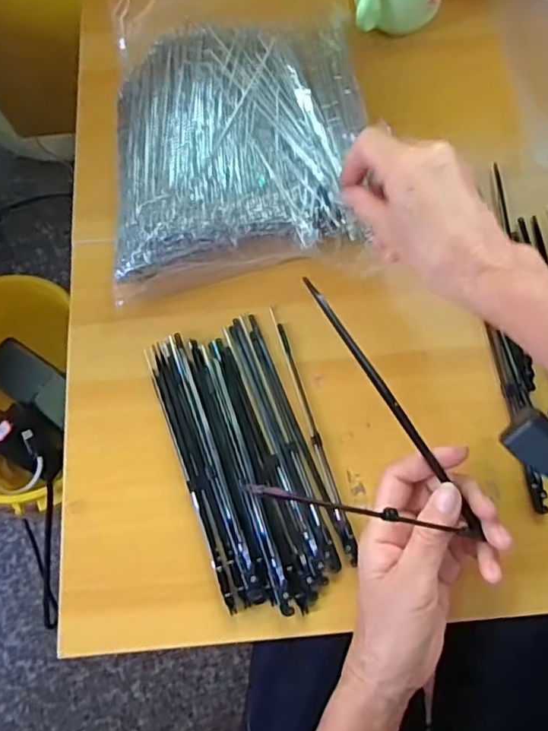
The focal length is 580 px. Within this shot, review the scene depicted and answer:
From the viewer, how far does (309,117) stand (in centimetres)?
42.4

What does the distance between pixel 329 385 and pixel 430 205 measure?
14.9cm

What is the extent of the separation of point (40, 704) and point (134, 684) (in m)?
0.134

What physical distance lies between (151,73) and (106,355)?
0.221 m

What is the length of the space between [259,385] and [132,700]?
0.643 meters

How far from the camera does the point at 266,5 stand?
481 millimetres

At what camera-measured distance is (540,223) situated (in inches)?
17.70

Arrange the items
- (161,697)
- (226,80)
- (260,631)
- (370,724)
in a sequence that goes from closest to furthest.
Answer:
(370,724) → (260,631) → (226,80) → (161,697)

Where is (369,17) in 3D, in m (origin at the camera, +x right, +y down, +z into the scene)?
(0.082, -0.300, 0.482)

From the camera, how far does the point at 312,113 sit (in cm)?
42.5

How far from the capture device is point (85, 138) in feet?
1.607

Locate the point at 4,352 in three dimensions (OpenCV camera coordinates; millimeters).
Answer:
(-298, -16, 641)

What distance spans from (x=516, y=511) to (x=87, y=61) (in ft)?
1.685

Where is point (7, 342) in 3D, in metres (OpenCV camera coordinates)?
(-0.296, -0.028, 0.643)

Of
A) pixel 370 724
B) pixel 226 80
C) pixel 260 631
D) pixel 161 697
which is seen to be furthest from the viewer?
pixel 161 697

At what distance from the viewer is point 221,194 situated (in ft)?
1.332

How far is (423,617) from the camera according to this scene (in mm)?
327

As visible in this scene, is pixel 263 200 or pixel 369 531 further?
pixel 263 200

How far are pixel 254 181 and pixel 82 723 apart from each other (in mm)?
796

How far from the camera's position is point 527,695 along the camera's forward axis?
0.444 meters

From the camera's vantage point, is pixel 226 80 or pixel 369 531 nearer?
pixel 369 531

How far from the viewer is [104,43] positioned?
0.515 meters

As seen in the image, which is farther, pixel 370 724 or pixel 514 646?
pixel 514 646
